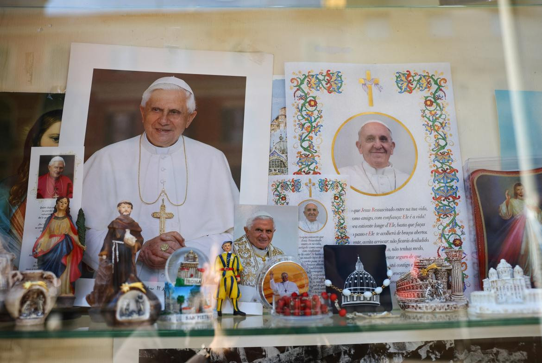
Operator: So how far away from us is the snow globe with roma text in this picture?
Robot: 86 cm.
Operator: Distance of the virgin mary statue from the lens?
Robot: 89 cm.
Operator: Depth reading at the large photo of pope benedict xvi?
Robot: 96 cm.
